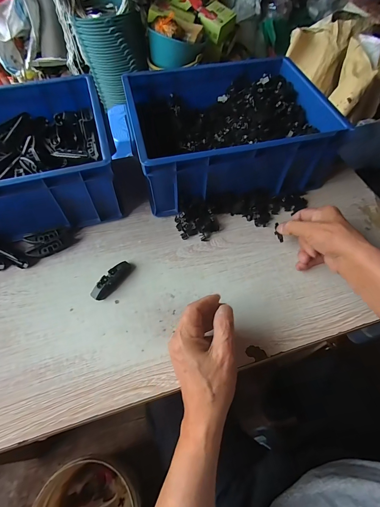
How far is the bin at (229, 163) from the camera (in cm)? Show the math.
Endpoints: (139, 162), (350, 123)
Physical span ≈ 40.6 cm
Span in the image = sqrt((350 - 139)^2 + (162 - 123)^2) = 215 px
Focal length ≈ 270 px
Distance = focal length * physical span / span in the image = 270 * 40.6 / 215 = 51.0 cm
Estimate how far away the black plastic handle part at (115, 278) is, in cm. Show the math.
Endpoints: (93, 298), (129, 263)
Physical span ≈ 7.8 cm
Span in the image = sqrt((129 - 93)^2 + (298 - 263)^2) = 50 px
Distance = focal length * physical span / span in the image = 270 * 7.8 / 50 = 42.1 cm
